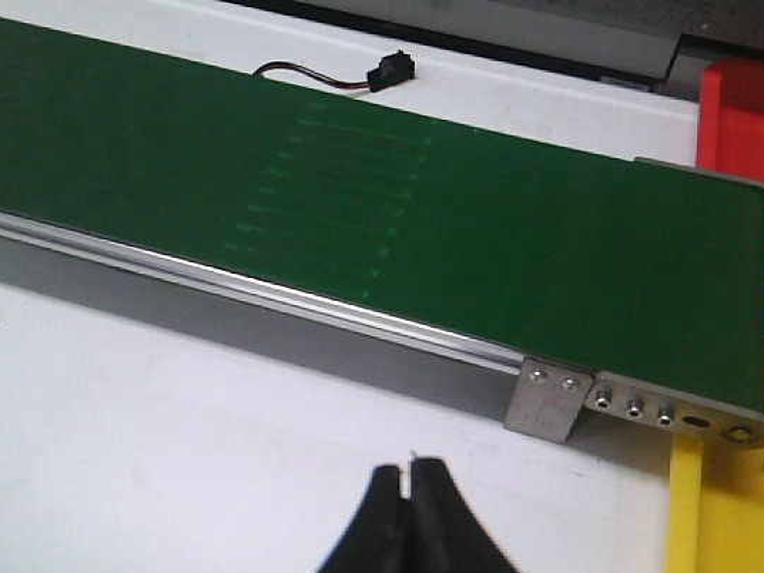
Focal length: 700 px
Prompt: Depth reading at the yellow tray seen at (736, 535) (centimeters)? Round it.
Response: 35 centimeters

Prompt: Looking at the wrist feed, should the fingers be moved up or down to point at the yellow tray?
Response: down

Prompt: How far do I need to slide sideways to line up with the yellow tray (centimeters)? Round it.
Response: right by 16 centimeters

